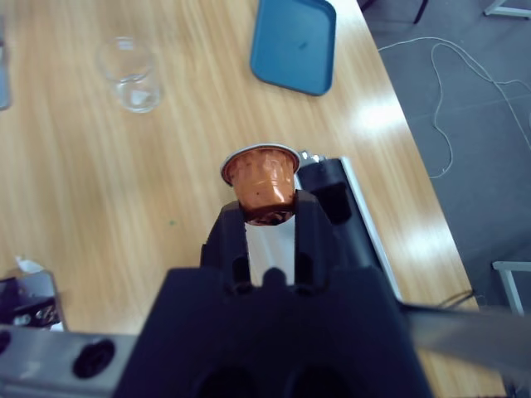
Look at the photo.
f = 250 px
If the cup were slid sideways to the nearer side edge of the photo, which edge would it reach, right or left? left
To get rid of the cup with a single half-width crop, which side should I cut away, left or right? left
